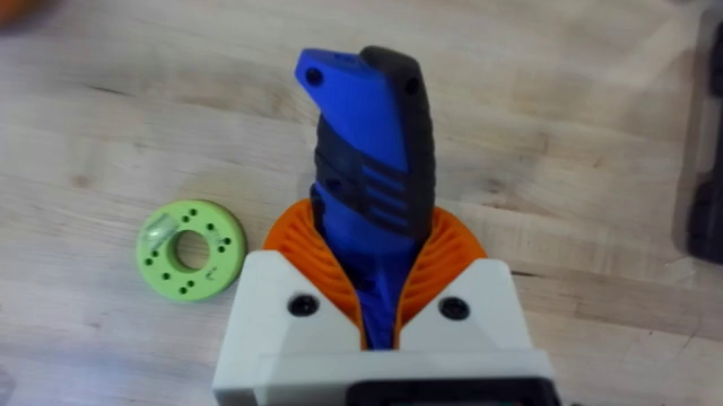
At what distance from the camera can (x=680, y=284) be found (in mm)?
385

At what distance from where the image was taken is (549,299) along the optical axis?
37.9cm

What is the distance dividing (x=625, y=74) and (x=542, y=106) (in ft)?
0.302

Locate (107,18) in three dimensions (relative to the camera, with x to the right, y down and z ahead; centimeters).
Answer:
(-24.6, -18.3, 39.2)

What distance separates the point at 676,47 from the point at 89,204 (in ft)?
1.921

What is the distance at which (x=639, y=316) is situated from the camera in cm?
37.8

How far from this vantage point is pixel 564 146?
0.401 m

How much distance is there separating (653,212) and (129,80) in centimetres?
51.4

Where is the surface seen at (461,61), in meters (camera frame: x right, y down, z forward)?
(0.094, -0.148, 0.407)

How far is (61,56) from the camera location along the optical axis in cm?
38.5

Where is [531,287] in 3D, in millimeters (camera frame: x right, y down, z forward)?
(153, 71, 381)

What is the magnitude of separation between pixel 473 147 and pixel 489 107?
0.043 m

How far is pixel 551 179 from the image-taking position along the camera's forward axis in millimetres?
398

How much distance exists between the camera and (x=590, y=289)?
38.2cm

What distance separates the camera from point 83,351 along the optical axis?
0.346m

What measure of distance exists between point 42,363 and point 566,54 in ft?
1.819

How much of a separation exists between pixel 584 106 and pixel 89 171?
47.1 centimetres

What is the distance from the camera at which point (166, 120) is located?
14.90 inches
